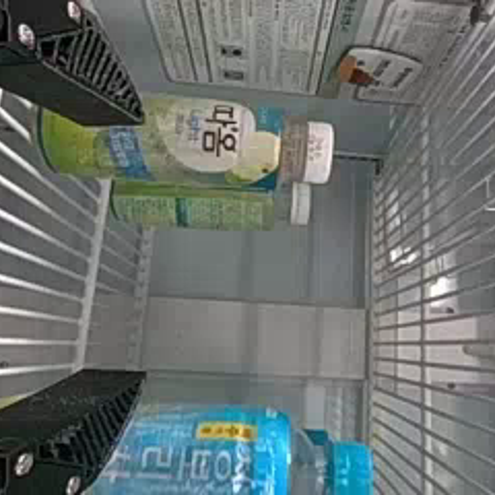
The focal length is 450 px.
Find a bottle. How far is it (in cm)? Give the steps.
Position in the image: (207, 143)
Edges: (35, 127), (331, 155)
Span in the image = sqrt((331 - 35)^2 + (155 - 127)^2) = 297 px
True span ≈ 17.5 cm
Distance = focal length * true span / span in the image = 450 * 17.5 / 297 = 26.5 cm
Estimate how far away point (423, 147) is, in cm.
41.2
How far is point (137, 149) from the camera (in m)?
0.27
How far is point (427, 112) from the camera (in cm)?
40.8
